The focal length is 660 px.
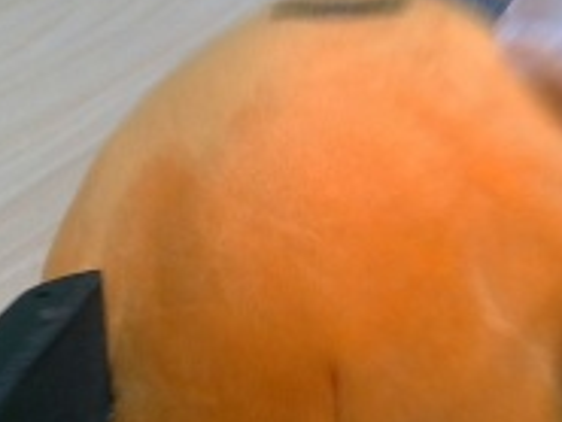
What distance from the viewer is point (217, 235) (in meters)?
0.089

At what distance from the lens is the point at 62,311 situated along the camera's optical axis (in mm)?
81

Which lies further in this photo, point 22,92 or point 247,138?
point 22,92

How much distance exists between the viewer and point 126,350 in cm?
9.1

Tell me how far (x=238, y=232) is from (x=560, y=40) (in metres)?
0.064

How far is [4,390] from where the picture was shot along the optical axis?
64 millimetres

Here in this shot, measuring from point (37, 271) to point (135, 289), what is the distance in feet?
0.405

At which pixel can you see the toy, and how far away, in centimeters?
[341, 250], 8.5 centimeters

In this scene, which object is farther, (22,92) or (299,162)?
(22,92)

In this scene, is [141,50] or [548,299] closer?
[548,299]

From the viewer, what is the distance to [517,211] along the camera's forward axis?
3.57 inches

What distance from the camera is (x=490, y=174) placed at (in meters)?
0.092

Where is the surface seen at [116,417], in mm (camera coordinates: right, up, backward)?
(-22, -28, -88)

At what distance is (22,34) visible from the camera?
31.1cm

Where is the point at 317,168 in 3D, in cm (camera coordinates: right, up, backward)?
(0.5, 0.6, -9.0)

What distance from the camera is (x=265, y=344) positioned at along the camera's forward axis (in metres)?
0.083

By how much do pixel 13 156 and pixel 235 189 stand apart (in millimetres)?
181
